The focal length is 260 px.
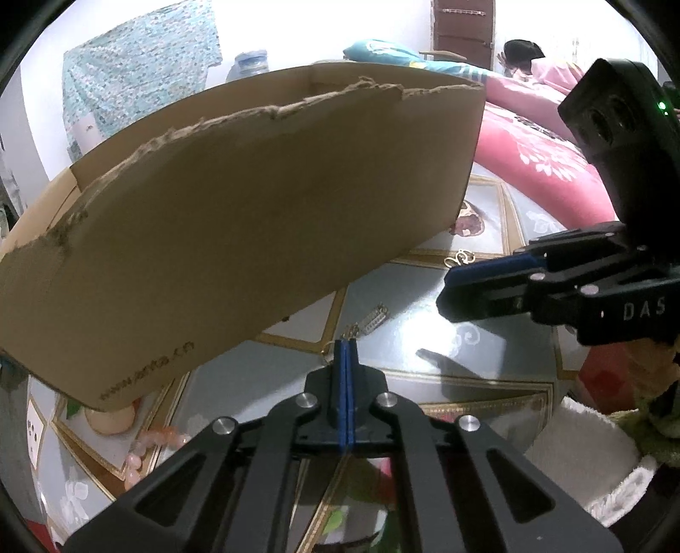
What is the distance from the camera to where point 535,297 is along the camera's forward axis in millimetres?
80

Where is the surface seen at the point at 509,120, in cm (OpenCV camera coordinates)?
(32.1, -31.7, 34.3)

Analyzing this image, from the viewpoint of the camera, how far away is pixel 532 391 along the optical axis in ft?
0.348

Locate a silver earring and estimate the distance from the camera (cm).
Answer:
(372, 319), 14.1 cm

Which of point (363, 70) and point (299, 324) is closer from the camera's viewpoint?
point (299, 324)

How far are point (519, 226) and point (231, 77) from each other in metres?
2.164

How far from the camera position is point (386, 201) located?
126 mm

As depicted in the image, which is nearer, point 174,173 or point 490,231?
point 174,173

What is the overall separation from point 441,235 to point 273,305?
0.431 ft

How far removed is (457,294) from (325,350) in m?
0.070

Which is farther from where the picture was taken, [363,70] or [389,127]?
[363,70]

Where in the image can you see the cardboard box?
(238, 221)

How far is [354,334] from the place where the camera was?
13.6 cm

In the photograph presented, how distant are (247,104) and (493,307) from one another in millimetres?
286

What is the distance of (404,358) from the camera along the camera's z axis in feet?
0.412

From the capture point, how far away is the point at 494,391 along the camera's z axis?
0.109 meters

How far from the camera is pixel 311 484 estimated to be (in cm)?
8.9

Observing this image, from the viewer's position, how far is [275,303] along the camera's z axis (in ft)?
0.426

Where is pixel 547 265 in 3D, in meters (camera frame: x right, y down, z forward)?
(0.111, -0.012, 0.108)
